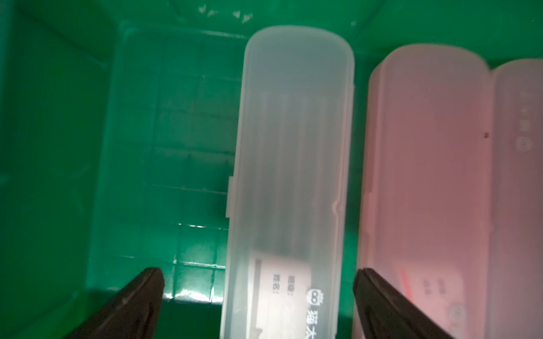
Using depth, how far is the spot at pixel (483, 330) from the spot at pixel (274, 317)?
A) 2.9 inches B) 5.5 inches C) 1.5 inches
B) 5.5 inches
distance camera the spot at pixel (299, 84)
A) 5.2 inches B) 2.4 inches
A) 5.2 inches
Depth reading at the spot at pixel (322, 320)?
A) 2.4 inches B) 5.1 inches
B) 5.1 inches
